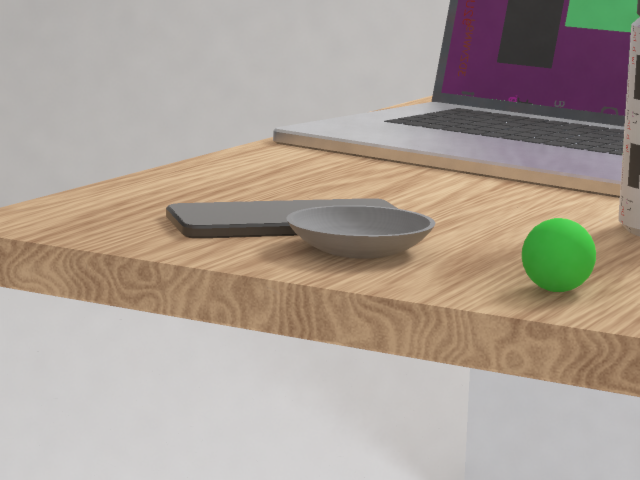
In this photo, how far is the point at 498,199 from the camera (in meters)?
1.190

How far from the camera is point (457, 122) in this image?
1.443 m

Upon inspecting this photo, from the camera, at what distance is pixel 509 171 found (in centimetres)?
125.8

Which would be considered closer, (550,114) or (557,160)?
(557,160)

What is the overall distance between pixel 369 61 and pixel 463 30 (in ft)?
8.195

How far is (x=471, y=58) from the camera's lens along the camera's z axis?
154.8cm

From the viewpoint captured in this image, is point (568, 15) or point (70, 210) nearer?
point (70, 210)

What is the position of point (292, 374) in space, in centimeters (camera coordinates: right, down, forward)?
(-5.0, 24.3, 314.8)

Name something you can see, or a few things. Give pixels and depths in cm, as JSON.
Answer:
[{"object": "ball", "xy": [558, 255], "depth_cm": 91.8}]

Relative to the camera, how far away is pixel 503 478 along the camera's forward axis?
8.075ft

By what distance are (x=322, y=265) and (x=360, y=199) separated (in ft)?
0.513

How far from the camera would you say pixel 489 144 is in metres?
1.343

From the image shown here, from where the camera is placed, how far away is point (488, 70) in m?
1.537

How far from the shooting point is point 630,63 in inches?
42.36

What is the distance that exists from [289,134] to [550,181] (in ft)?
0.782

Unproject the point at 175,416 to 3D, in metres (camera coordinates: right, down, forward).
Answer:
(-0.240, 0.294, 2.895)

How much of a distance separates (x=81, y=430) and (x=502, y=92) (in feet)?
4.802

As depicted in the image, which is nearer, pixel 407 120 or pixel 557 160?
pixel 557 160
